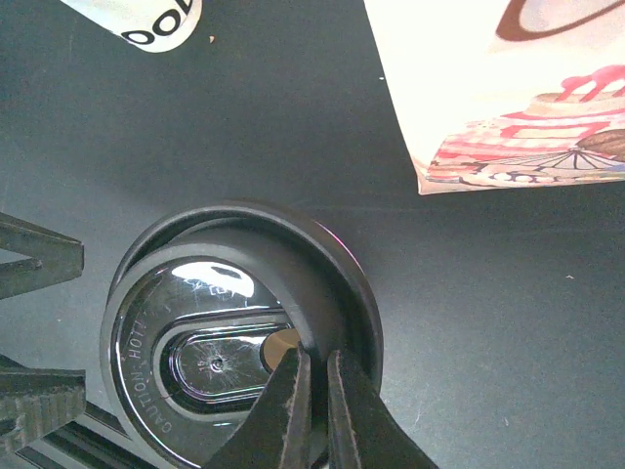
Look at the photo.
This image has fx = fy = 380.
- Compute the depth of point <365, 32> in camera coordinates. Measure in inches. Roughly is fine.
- 9 inches or so.
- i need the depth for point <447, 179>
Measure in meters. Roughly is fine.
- Close to 0.18 meters.
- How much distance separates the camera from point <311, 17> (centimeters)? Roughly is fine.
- Looks like 24 centimeters.
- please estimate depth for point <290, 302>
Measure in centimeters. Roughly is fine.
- 9 centimeters, roughly.
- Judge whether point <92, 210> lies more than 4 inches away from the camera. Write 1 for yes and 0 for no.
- 1
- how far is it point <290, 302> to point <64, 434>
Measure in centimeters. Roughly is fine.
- They're about 27 centimeters apart.
